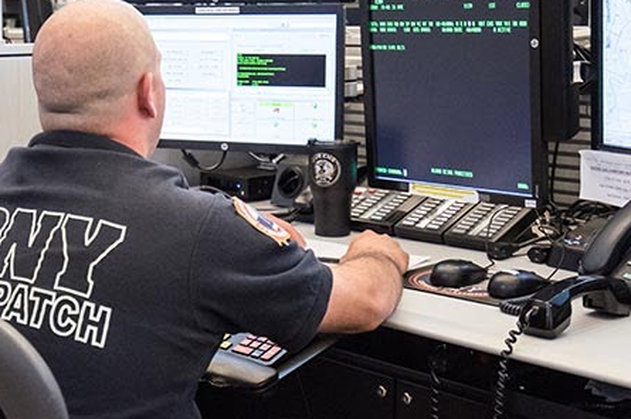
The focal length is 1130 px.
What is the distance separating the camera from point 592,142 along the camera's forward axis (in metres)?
1.77

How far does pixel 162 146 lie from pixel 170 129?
1.7 inches

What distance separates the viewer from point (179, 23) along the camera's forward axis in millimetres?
2179

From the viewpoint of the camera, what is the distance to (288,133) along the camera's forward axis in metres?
2.11

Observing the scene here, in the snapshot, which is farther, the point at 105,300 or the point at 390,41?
the point at 390,41

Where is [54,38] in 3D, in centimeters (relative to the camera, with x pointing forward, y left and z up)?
(134, 31, 20)

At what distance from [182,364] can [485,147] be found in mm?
857

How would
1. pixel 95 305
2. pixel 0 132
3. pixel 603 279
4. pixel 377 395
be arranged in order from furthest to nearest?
1. pixel 0 132
2. pixel 377 395
3. pixel 603 279
4. pixel 95 305

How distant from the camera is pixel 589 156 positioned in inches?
69.6

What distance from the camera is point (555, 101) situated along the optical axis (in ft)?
5.97

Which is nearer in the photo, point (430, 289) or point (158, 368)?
point (158, 368)

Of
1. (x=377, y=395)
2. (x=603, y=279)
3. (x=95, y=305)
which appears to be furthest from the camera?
(x=377, y=395)

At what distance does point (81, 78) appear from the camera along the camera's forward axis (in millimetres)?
1319

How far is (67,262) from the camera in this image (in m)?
1.18

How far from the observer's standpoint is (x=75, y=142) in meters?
1.30

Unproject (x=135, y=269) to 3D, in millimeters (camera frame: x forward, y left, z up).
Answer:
(1179, 189, -63)

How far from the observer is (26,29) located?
2.88m

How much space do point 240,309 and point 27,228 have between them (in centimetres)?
25

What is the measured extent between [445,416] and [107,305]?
0.70 meters

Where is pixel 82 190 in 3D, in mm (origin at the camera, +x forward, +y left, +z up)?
(1238, 257, 21)

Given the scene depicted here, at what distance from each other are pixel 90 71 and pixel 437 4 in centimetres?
78

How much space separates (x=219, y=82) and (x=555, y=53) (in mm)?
667

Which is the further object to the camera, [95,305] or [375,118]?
[375,118]
